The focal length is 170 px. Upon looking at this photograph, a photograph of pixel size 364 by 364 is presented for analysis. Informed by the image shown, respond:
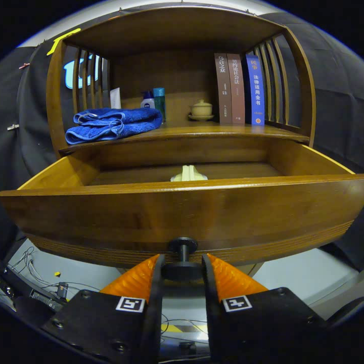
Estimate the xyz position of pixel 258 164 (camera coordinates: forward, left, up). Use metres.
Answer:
(0.405, -0.203, 0.056)

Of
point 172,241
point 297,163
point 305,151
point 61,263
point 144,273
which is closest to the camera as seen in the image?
point 144,273

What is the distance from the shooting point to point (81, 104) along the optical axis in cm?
35.1

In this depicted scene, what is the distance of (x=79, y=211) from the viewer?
12.6cm

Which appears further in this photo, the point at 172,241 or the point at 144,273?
the point at 172,241

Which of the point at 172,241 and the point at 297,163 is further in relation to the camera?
the point at 297,163

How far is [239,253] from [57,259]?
0.947 metres

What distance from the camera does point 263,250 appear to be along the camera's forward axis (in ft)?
0.455

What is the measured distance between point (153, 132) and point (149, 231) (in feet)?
0.787

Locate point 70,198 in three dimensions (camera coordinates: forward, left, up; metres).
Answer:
(0.121, 0.099, -0.015)

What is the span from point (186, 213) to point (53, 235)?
6.40 inches

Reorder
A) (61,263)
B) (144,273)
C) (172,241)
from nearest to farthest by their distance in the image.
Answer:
(144,273)
(172,241)
(61,263)

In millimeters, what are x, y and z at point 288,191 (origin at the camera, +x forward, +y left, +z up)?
(115, -87, -8)

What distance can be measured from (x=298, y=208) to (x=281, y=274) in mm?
574

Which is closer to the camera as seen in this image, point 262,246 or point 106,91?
point 262,246

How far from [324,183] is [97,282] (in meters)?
0.804

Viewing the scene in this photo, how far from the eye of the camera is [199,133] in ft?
0.887

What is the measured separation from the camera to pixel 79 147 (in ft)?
0.901

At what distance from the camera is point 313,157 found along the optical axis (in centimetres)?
23.6

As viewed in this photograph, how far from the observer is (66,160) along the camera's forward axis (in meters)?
0.279

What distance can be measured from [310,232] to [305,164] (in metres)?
0.196

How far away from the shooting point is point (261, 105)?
0.372 meters

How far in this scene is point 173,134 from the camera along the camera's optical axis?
0.271 meters
